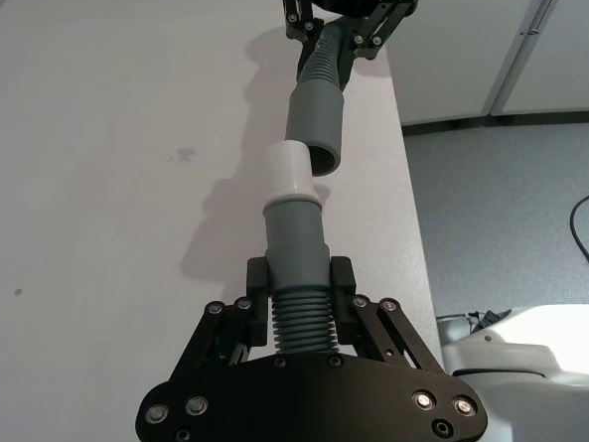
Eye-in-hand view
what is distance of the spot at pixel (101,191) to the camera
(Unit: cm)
35.2cm
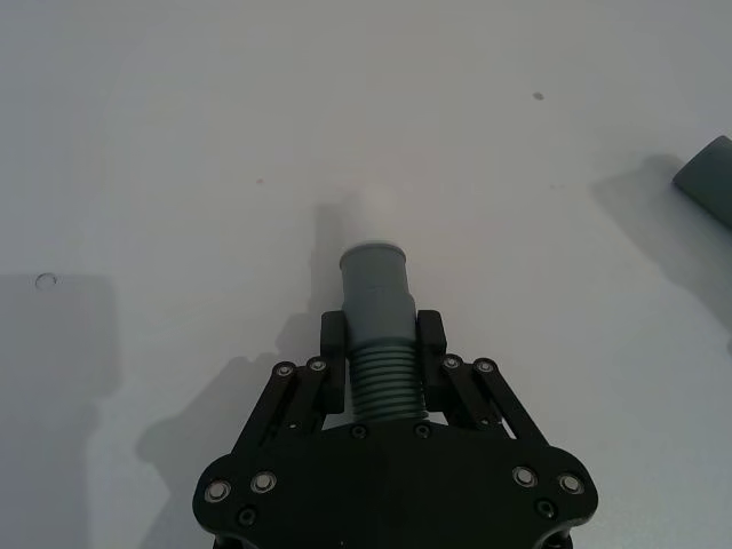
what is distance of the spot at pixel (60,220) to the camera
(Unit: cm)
15.2cm
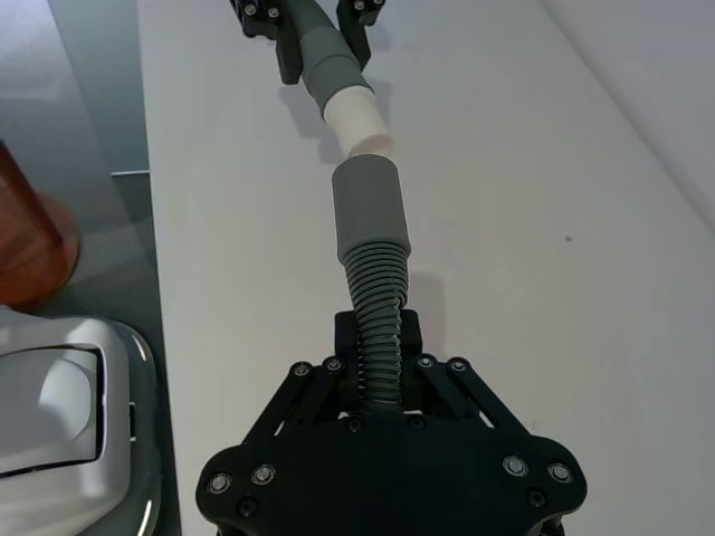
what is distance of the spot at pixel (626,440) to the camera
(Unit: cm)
28.3cm
